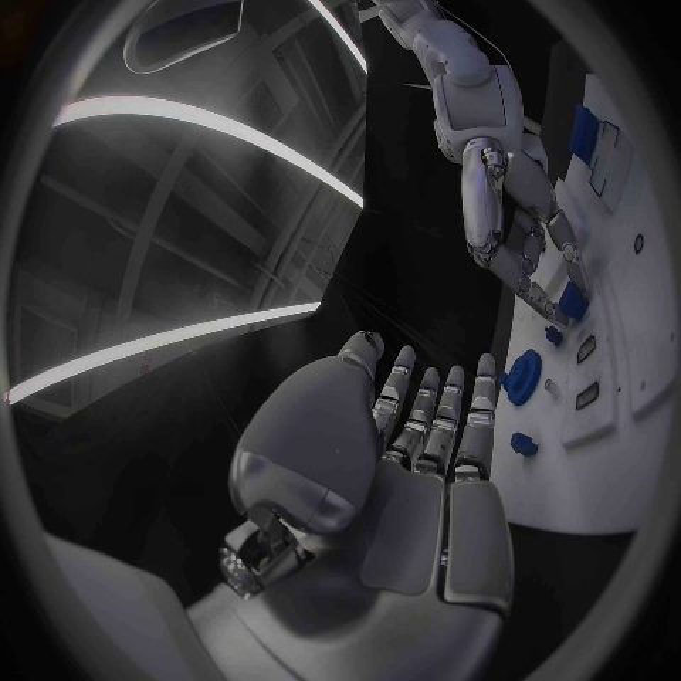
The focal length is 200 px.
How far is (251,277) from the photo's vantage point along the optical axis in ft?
7.198

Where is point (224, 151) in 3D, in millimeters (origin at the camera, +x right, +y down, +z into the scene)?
(-1112, -1429, 1285)

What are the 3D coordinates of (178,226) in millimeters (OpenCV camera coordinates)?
(-1502, -838, 1266)

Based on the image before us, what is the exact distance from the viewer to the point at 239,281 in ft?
6.790

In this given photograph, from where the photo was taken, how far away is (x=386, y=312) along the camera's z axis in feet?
4.186

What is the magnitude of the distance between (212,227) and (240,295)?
2.520ft

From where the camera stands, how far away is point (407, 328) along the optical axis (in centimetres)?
119.1

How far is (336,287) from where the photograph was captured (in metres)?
1.479

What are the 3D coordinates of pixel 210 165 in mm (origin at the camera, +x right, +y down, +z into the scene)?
(-1213, -1288, 1248)

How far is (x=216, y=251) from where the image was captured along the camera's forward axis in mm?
1702

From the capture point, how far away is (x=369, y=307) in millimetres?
1328

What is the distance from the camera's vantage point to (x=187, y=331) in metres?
1.136

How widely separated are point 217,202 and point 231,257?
525mm

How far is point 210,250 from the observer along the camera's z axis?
1.643m
